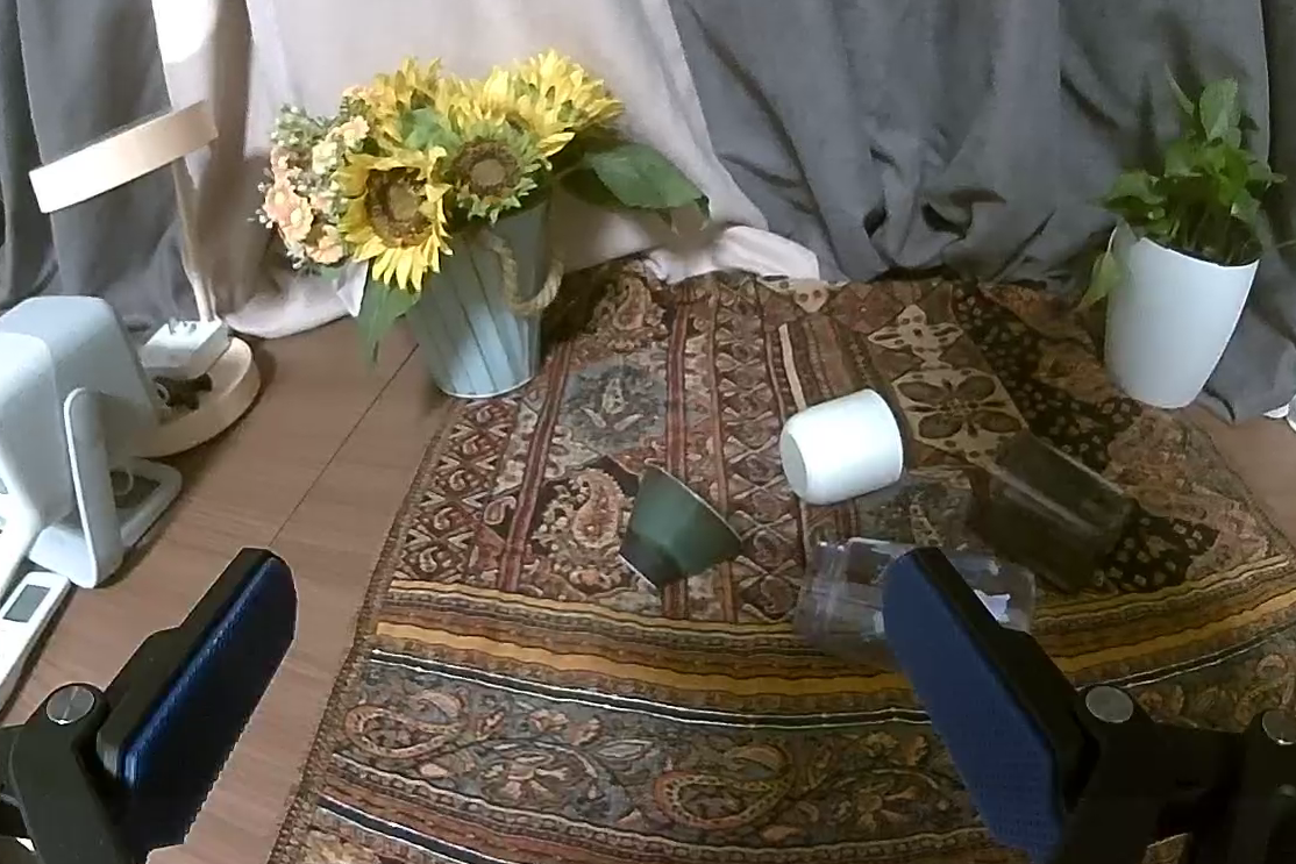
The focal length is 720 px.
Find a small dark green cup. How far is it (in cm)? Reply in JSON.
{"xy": [676, 523], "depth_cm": 38.7}
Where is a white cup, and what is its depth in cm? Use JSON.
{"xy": [842, 445], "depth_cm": 42.5}
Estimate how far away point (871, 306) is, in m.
0.65
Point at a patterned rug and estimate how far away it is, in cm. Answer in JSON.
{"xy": [714, 736], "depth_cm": 31.9}
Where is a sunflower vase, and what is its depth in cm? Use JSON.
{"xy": [482, 318], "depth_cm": 55.7}
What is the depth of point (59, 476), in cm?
39.0
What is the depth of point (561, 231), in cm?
65.6
